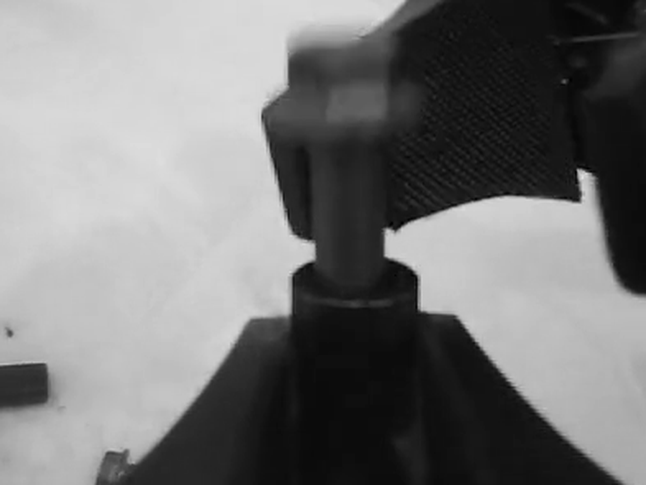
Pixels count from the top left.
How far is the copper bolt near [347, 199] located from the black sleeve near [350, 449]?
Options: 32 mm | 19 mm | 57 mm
32 mm

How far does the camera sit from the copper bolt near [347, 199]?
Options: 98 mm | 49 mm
98 mm

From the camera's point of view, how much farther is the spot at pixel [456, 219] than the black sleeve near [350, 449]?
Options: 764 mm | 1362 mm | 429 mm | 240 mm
429 mm

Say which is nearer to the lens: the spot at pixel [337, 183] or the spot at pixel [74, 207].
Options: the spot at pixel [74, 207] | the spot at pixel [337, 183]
the spot at pixel [337, 183]

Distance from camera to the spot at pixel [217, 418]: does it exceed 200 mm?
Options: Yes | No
No

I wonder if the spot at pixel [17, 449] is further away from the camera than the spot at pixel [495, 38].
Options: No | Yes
Yes

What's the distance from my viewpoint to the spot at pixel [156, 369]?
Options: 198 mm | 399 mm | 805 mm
399 mm

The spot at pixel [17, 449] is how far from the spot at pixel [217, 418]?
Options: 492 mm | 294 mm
294 mm

